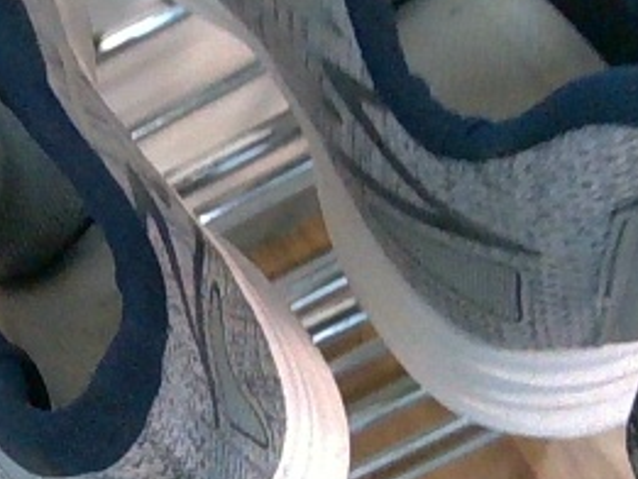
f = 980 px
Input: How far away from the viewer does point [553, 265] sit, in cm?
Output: Looking through the camera, point [553, 265] is about 18.0 cm away.
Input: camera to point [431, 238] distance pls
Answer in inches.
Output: Seen from the camera, point [431, 238] lies at a depth of 7.9 in.
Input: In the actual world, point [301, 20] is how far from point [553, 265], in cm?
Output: Measured point to point, point [301, 20] and point [553, 265] are 7.3 cm apart.
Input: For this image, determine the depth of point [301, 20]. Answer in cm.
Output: Point [301, 20] lies at roughly 20.9 cm from the camera.
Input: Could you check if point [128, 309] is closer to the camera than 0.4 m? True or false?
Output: true
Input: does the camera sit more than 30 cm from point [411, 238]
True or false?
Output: false
